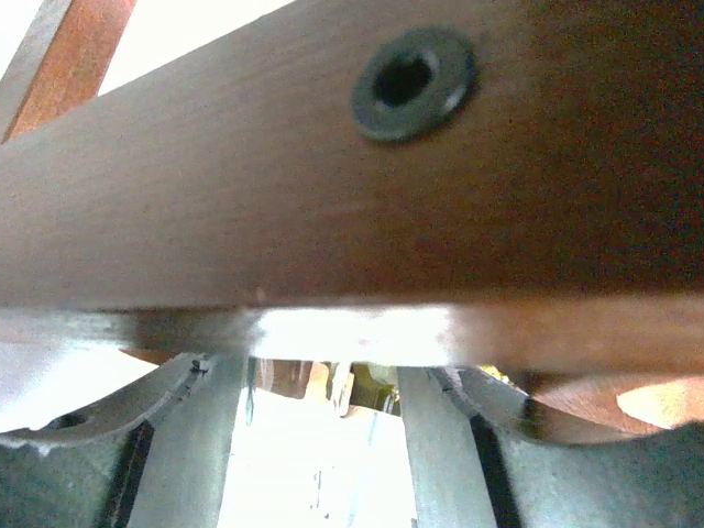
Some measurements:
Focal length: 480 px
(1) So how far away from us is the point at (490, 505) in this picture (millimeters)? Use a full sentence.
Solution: In this image, the depth of the point at (490, 505) is roughly 67mm.
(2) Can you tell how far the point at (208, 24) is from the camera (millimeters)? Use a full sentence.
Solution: The point at (208, 24) appears at a camera distance of 172mm.
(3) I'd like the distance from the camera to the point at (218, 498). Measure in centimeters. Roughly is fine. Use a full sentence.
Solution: In this image, the depth of the point at (218, 498) is roughly 12cm.
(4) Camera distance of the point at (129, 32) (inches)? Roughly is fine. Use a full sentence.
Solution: Relative to the camera, the point at (129, 32) sits at a depth of 6in.
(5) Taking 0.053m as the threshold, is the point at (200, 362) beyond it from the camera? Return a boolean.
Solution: True
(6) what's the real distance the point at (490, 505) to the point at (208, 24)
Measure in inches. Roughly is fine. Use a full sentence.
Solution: Between the point at (490, 505) and the point at (208, 24), the distance is 7in.
